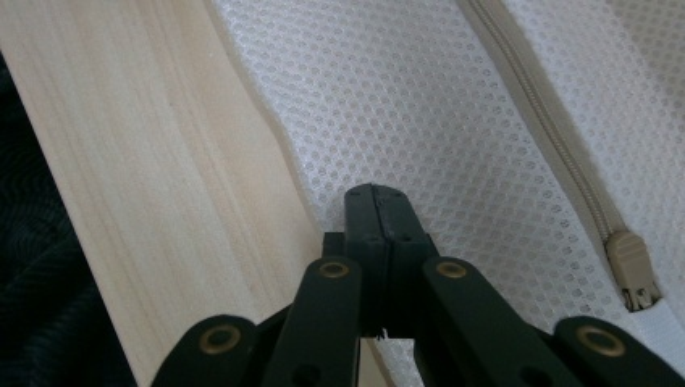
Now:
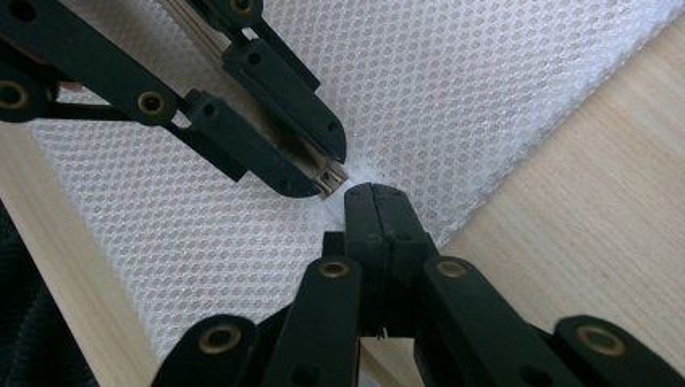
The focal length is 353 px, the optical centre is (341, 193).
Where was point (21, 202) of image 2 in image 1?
[100, 237]
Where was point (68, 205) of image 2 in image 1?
[162, 257]
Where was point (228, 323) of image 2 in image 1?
on the gripper
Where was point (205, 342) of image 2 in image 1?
on the gripper
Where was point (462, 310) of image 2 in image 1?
on the gripper
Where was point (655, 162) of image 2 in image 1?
out of view
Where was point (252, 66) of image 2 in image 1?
moved
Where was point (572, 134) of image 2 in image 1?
out of view
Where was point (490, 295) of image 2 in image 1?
on the gripper
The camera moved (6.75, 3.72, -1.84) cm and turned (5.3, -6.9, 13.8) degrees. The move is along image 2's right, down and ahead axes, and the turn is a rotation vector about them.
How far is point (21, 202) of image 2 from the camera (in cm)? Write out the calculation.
Match in image 1: (100, 237)
Lens distortion: small
With the camera's turn undone = (100, 237) rotated by (-5.3, 6.9, -13.8) degrees = (173, 315)
Parallax in x = 173 - 21 = 152 px
Pixels from centre = 173 - 341 = -168 px
Depth = (focal length * move right - pixels from centre * move ahead) / parallax = (353 * 6.75 - (-168) * (-1.84)) / 152 = (2382.75 - 309.12) / 152 = 2073.63 / 152 = 13.6 cm
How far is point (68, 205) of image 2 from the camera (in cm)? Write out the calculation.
Match in image 1: (162, 257)
Lens distortion: small
With the camera's turn undone = (162, 257) rotated by (-5.3, 6.9, -13.8) degrees = (232, 322)
Parallax in x = 232 - 68 = 164 px
Pixels from centre = 232 - 341 = -109 px
Depth = (focal length * move right - pixels from centre * move ahead) / parallax = (353 * 6.75 - (-109) * (-1.84)) / 164 = (2382.75 - 200.56) / 164 = 2182.19 / 164 = 13.3 cm
